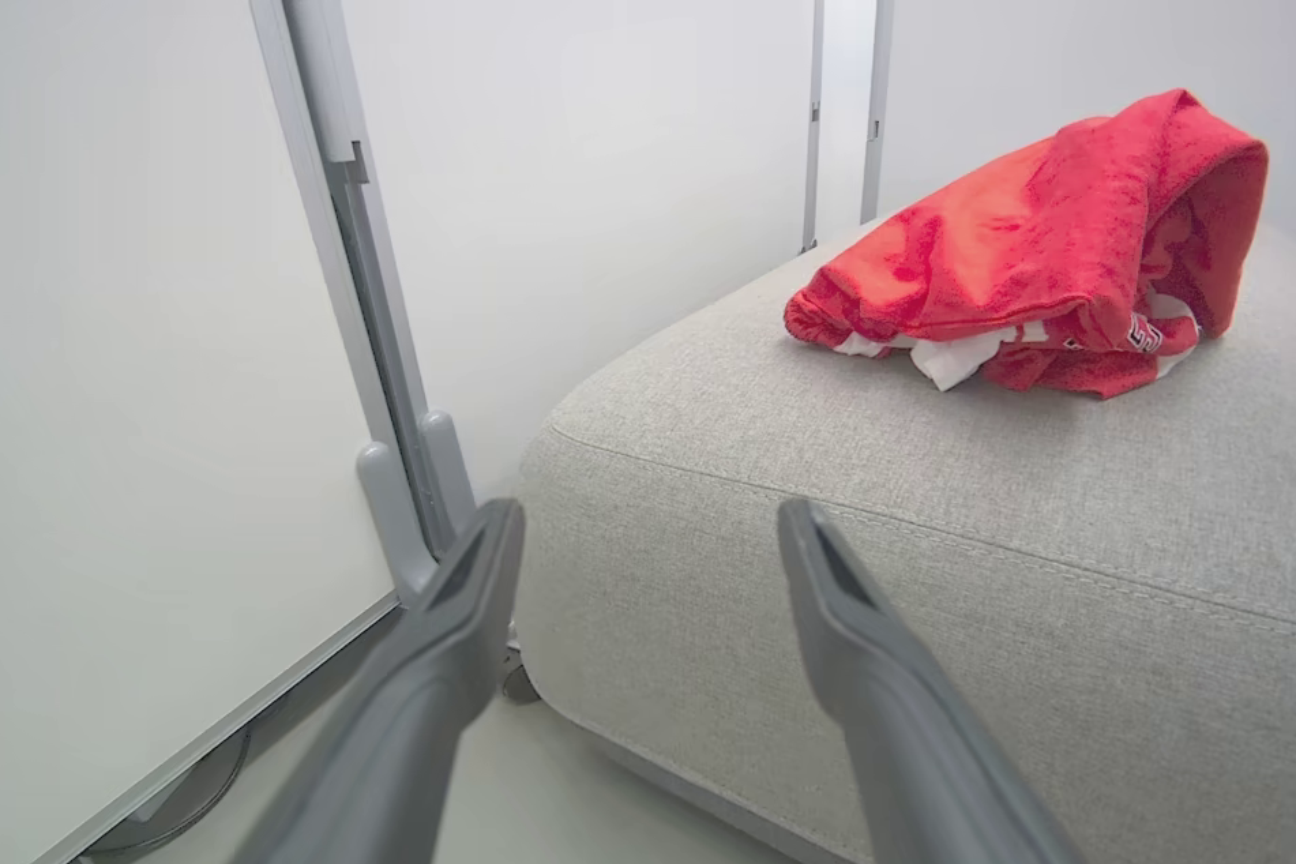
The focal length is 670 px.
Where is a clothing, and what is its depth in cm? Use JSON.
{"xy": [1024, 233], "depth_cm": 32.6}
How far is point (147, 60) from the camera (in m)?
0.419
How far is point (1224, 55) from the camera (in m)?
0.936
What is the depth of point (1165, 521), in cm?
27.5
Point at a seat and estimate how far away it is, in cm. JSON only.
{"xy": [1024, 573], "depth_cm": 28.3}
